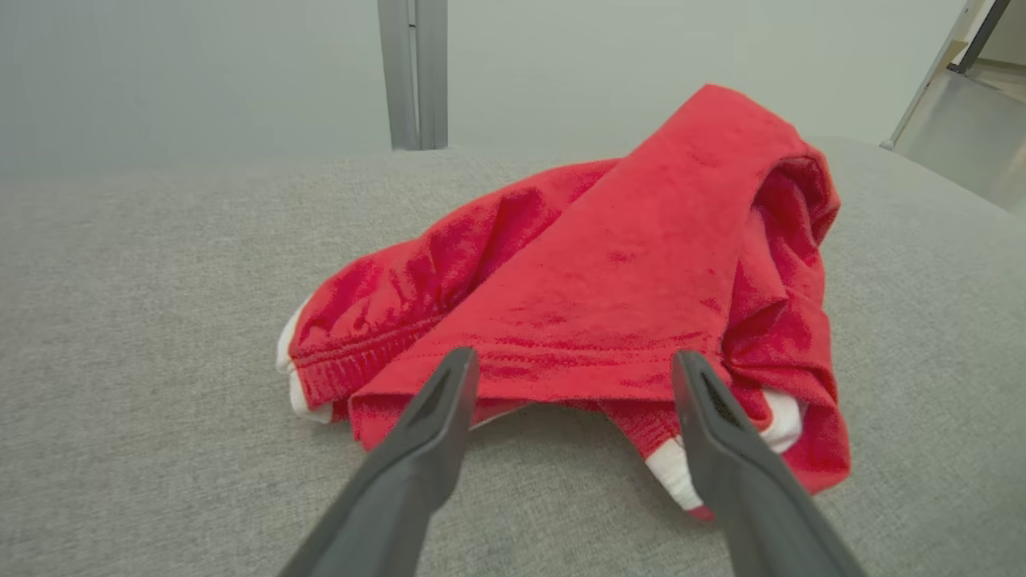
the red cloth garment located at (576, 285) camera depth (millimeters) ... 157
